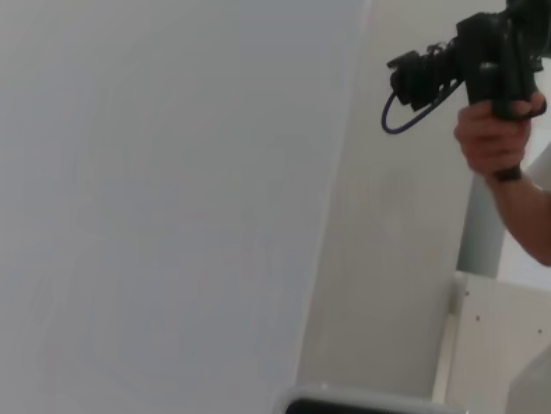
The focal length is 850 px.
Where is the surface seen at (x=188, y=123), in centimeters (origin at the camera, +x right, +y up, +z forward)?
(-7.5, 7.1, 72.2)

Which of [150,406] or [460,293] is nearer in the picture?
[150,406]

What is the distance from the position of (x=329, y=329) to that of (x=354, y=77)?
44.07 inches

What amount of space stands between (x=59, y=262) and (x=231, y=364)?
17.0 centimetres

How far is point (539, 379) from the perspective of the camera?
102.0cm

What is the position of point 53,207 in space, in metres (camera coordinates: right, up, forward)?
(-0.189, -0.001, 0.722)

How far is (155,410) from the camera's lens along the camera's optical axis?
0.73 meters

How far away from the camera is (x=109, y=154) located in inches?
28.41

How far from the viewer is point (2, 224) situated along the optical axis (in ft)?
2.37

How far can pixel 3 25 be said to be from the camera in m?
0.72

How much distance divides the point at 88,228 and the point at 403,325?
46.22 inches

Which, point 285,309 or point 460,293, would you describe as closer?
point 285,309

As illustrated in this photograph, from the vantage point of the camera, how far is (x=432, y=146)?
1.77 meters

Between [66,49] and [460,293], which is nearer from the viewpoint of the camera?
[66,49]

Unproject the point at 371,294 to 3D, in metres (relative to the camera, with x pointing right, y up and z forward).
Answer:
(0.197, -0.180, 1.786)

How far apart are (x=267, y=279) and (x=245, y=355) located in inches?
2.67

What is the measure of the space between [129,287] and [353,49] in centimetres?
27.7

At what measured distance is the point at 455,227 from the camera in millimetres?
1790

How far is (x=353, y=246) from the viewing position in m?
1.78

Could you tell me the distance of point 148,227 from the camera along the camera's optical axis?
0.72 m

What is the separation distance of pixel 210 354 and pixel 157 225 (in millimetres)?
118
